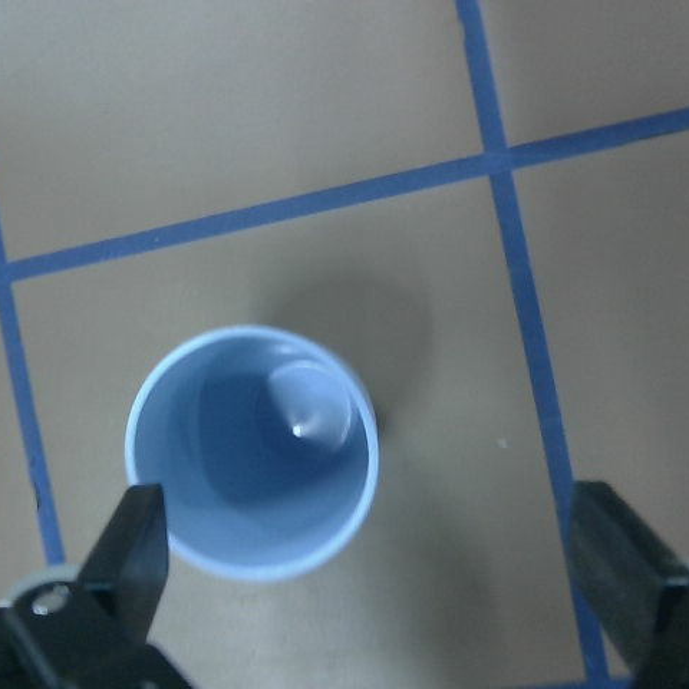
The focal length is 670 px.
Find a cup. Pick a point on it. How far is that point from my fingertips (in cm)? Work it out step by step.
Where the fingertips would meet: at (365, 505), depth ≈ 15.9 cm
Cup: at (253, 424), depth ≈ 30.1 cm
Ahead = object depth − fingertip depth = 30.1 − 15.9 = 14.2 cm
Right of the fingertips ≈ -4.0 cm
Down from the fingertips ≈ -0.2 cm
Straight-line distance = √(ahead² + right² + down²) = √(14.2² + (-4.0)² + (-0.2)²) = 14.8 cm
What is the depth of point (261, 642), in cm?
31.1
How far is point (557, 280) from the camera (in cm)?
29.0
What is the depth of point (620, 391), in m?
0.29
